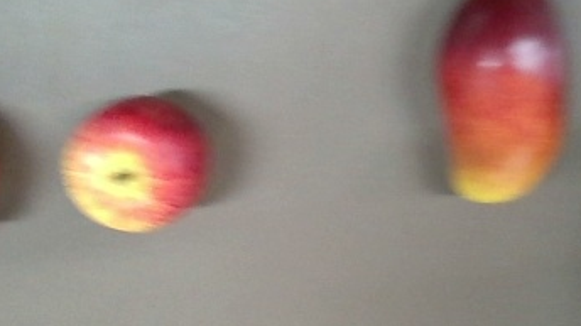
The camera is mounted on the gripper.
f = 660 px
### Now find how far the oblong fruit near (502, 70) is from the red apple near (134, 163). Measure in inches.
7.6 in.

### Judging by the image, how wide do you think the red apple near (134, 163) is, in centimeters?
7.6 cm.

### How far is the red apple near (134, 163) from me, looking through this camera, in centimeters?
33.6 cm.

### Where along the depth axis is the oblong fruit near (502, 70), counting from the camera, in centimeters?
32.4 cm.

